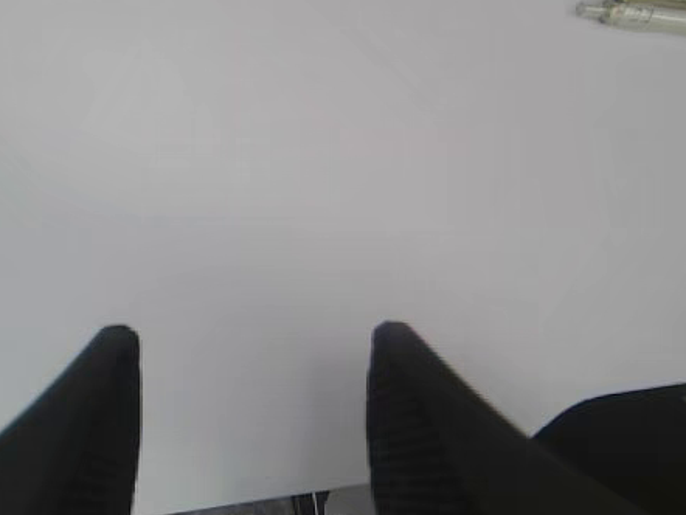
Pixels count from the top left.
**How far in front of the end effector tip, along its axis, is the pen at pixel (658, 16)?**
24.4 cm more.

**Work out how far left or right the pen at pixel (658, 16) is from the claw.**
Approximately 18.0 cm to the right.

